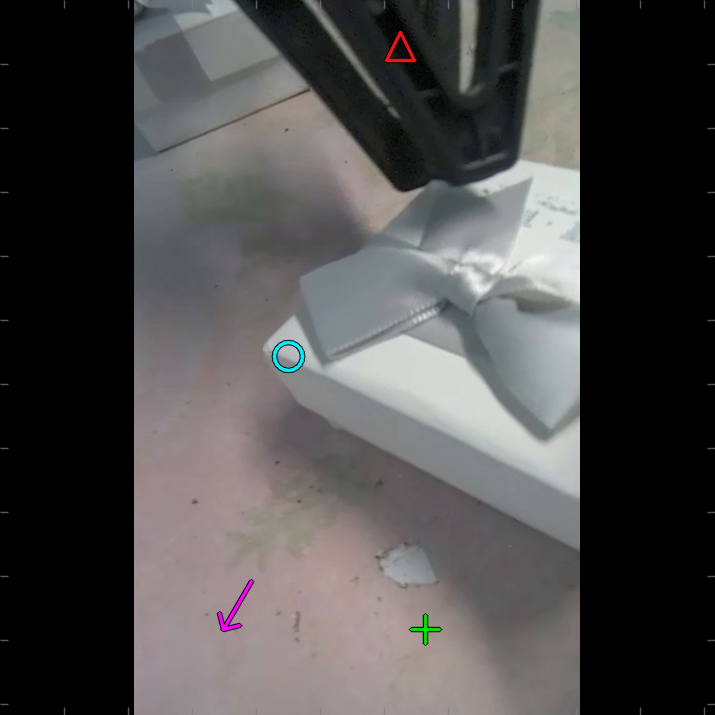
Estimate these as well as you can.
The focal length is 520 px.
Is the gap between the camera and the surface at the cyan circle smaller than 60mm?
no
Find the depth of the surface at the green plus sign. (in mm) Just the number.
97
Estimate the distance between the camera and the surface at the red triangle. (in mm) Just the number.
110
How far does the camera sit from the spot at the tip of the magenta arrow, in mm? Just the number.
110
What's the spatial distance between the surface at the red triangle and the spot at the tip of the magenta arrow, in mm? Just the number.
123
